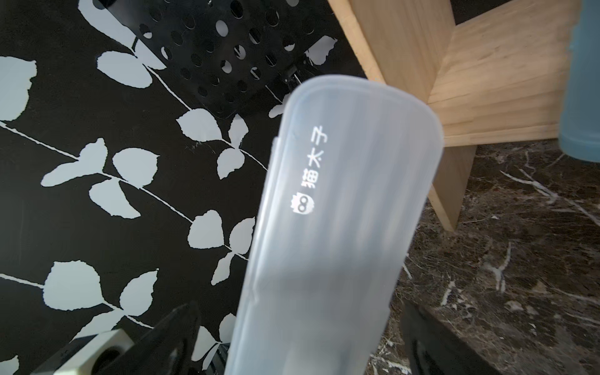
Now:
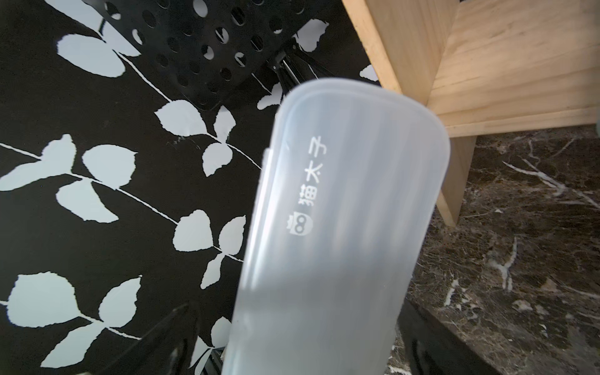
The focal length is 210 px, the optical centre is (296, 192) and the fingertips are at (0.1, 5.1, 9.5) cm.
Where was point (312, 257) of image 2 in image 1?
[313, 236]
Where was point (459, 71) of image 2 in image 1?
[450, 88]
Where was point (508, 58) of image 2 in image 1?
[493, 78]
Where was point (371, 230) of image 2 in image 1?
[369, 214]
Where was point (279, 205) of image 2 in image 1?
[284, 188]
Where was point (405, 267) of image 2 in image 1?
[397, 252]
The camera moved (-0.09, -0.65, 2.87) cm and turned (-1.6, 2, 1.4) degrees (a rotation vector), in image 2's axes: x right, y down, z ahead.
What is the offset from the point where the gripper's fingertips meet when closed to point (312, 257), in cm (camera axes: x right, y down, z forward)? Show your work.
Same point in image 1: (313, 236)
Lens distortion: small
With the camera's turn undone = (313, 236) rotated by (1.6, -2, -1.4) degrees = (307, 229)
Shift in y = 229 - 257 = -28 px
Pixels from centre = 229 - 192 = 37 px
Depth = (focal length × move down - pixels from centre × move ahead) / shift = (210 × (-0.65) - 37 × 2.87) / (-28) = (-136.5 - 106.19) / (-28) = -242.69 / (-28) = 8.7 cm
Right of the camera ≈ 0.6 cm
Down from the camera ≈ 2.5 cm
Offset = (right, down, depth) - fingertips = (0.6, 2.5, 8.7) - (0.1, 5.1, 9.5) = (0.5, -2.6, -0.8) cm
If I closed now, would that point be between the fingertips? no
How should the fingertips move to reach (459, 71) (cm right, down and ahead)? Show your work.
Same point in image 1: (450, 88)
Lens distortion: small
With the camera's turn undone = (450, 88) rotated by (1.6, -2, -1.4) degrees = (439, 80)
Shift in x = 439 - 459 = -20 px
Pixels from centre = 439 - 296 = 143 px
Depth = (focal length × move right - pixels from centre × move ahead) / shift = (210 × (-0.09) - 143 × 2.87) / (-20) = (-18.9 - 410.41) / (-20) = -429.31 / (-20) = 21.5 cm
Right of the camera ≈ 16.7 cm
Down from the camera ≈ -11.7 cm
Offset = (right, down, depth) - fingertips = (16.7, -11.7, 21.5) - (0.1, 5.1, 9.5) = (16.6, -16.8, 12.0) cm
If I closed now, would that point be between the fingertips? no
